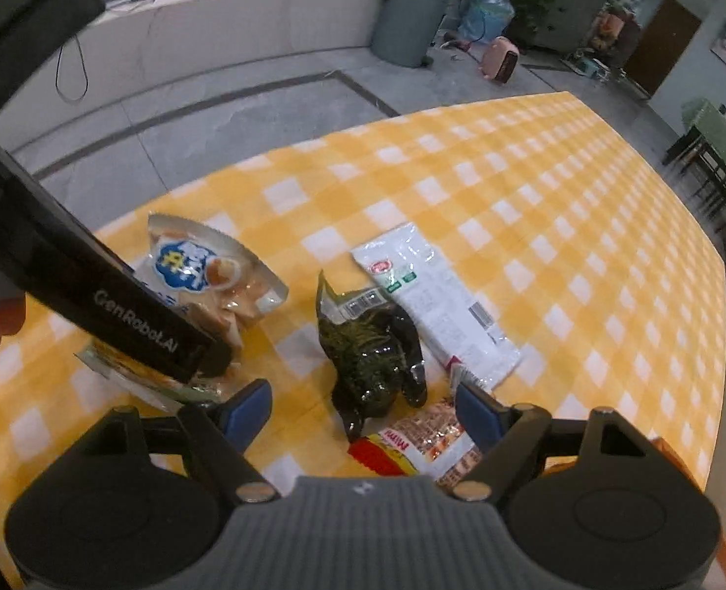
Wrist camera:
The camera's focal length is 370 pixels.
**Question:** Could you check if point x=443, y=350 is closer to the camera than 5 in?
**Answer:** nope

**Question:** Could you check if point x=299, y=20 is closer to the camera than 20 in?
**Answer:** nope

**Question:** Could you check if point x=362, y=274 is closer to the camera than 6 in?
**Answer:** nope

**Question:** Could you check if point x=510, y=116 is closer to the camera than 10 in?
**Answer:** nope

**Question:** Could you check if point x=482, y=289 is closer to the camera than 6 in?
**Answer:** nope

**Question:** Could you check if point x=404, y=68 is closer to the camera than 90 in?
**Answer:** yep

